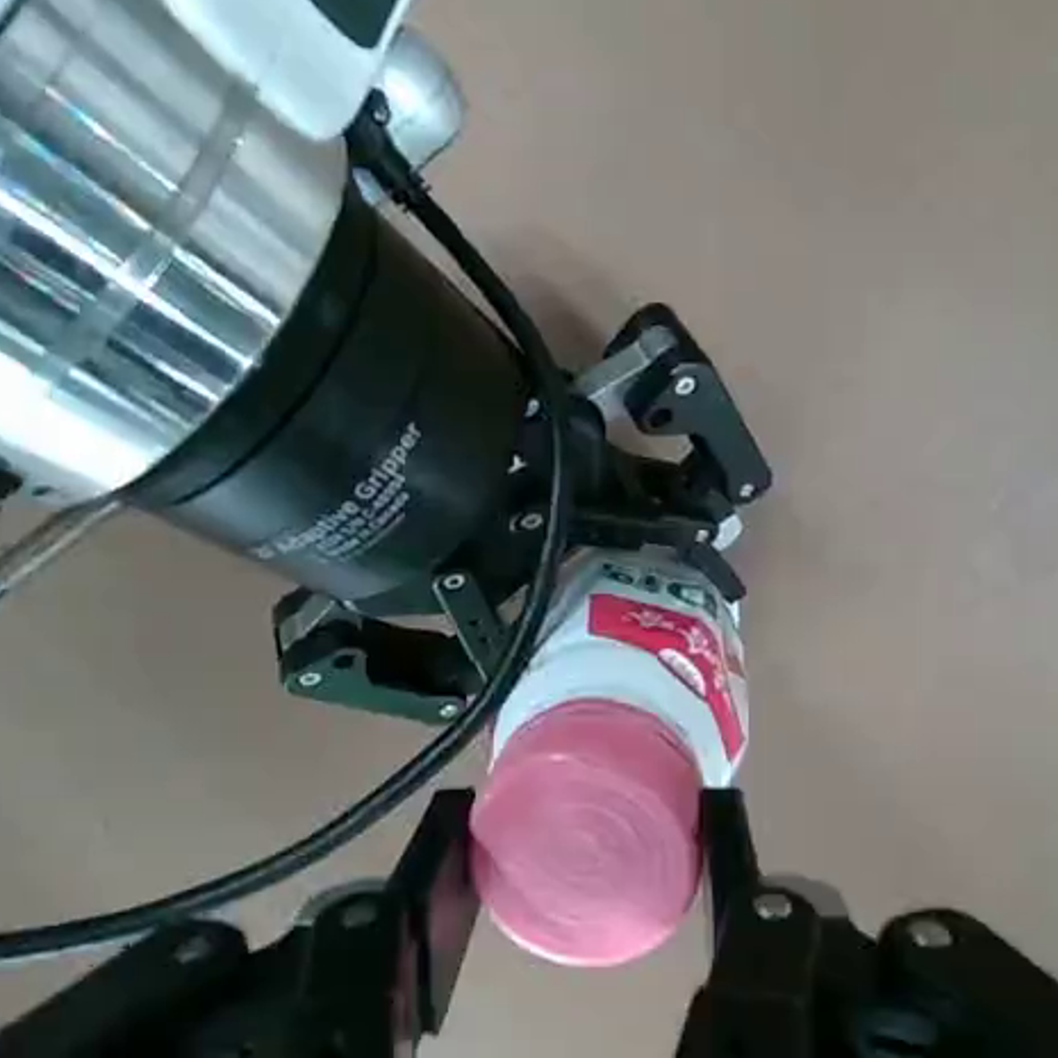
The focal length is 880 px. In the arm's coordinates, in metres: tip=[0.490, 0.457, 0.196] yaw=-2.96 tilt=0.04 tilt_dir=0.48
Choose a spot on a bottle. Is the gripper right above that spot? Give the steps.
Bottle: pixel (626, 717)
Spot straight below the gripper: (594, 824)
Error right in the picture ≈ 0.006 m
Error up in the picture ≈ 0.019 m
Picture right, in the arm's axes = (cos(yaw), sin(yaw)) = (cos(-2.96), sin(-2.96)) = (-0.984, -0.181)
Picture up, in the arm's axes = (-sin(yaw), cos(yaw)) = (0.181, -0.984)
Move = error right × picture right + error up × picture up = 0.006 × (-0.984, -0.181) + 0.019 × (0.181, -0.984) = (-0.002, -0.020) m
New position = tip + move = (0.490, 0.457) + (-0.002, -0.020) = (0.488, 0.437) m
Length of the move = √((-0.002)² + (-0.020)²) = 0.02010 m
Lined up (within 0.02 m)? 0.02010 ≥ 0.02, so no
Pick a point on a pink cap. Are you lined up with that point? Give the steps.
Pink cap: pixel (585, 817)
Spot straight below the gripper: (594, 824)
Error right in the picture ≈ 0.000 m
Error up in the picture ≈ 0.008 m
Picture right, in the arm's axes = (cos(yaw), sin(yaw)) = (cos(-2.96), sin(-2.96)) = (-0.984, -0.181)
Picture up, in the arm's axes = (-sin(yaw), cos(yaw)) = (0.181, -0.984)
Move = error right × picture right + error up × picture up = 0.000 × (-0.984, -0.181) + 0.008 × (0.181, -0.984) = (0.001, -0.008) m
New position = tip + move = (0.490, 0.457) + (0.001, -0.008) = (0.491, 0.449) m
Length of the move = √(0.001² + (-0.008)²) = 0.008 m
Lined up (within 0.02 m)? 0.008 < 0.02, so yes
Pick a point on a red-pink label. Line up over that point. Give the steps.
Red-pink label: pixel (676, 638)
Spot straight below the gripper: (594, 824)
Error right in the picture ≈ 0.014 m
Error up in the picture ≈ 0.023 m
Picture right, in the arm's axes = (cos(yaw), sin(yaw)) = (cos(-2.96), sin(-2.96)) = (-0.984, -0.181)
Picture up, in the arm's axes = (-sin(yaw), cos(yaw)) = (0.181, -0.984)
Move = error right × picture right + error up × picture up = 0.014 × (-0.984, -0.181) + 0.023 × (0.181, -0.984) = (-0.010, -0.025) m
New position = tip + move = (0.490, 0.457) + (-0.010, -0.025) = (0.480, 0.432) m
Length of the move = √((-0.010)² + (-0.025)²) = 0.027 m
Lined up before moving (within 0.02 m)? 0.027 ≥ 0.02, so no
